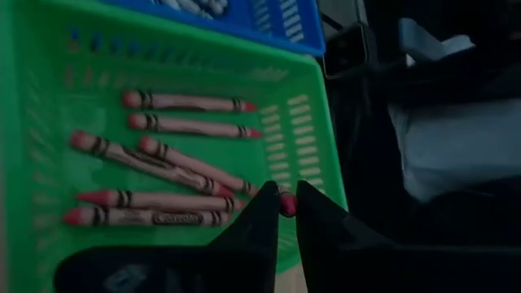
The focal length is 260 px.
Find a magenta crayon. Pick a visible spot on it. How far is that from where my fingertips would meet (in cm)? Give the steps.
Where the fingertips would meet: pixel (286, 195), depth ~ 11.0 cm
Magenta crayon: pixel (87, 142), depth ~ 12.1 cm
Forward = object depth - fingertip depth = 12.1 - 11.0 = 1.1 cm
Right of the fingertips ~ -9.1 cm
Down from the fingertips ~ -2.2 cm
Total distance = sqrt(forward**2 + right**2 + down**2) = sqrt(1.1**2 + (-9.1)**2 + (-2.2)**2) = 9.4 cm
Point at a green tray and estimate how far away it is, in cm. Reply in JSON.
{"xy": [63, 80], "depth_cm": 11.8}
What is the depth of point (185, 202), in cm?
14.5
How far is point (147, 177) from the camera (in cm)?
14.3
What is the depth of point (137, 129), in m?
0.14
